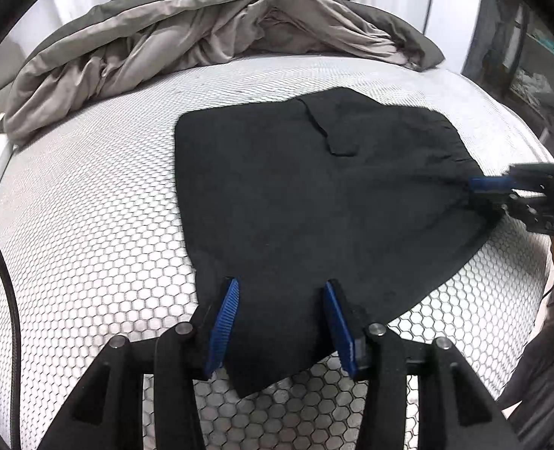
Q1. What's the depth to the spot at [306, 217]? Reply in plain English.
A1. Judging by eye, the spot at [306, 217] is 0.159 metres from the camera.

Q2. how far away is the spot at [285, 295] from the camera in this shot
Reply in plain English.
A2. Measured from the camera, the spot at [285, 295] is 0.126 metres away.

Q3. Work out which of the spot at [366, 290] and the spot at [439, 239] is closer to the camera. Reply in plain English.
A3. Of the spot at [439, 239] and the spot at [366, 290], the one nearer the lens is the spot at [366, 290].

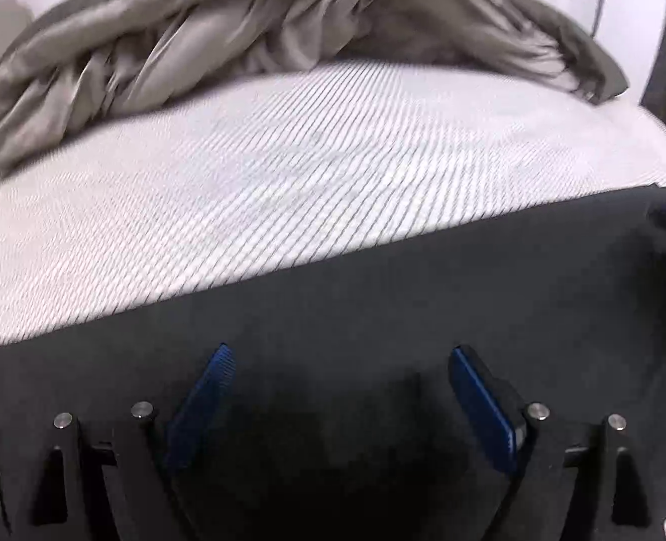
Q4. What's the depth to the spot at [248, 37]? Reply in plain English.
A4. Judging by eye, the spot at [248, 37] is 0.325 metres from the camera.

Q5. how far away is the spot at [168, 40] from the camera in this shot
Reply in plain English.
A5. Measured from the camera, the spot at [168, 40] is 0.297 metres away.

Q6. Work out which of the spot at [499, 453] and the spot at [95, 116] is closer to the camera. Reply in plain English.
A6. Of the spot at [95, 116] and the spot at [499, 453], the one nearer the lens is the spot at [499, 453].

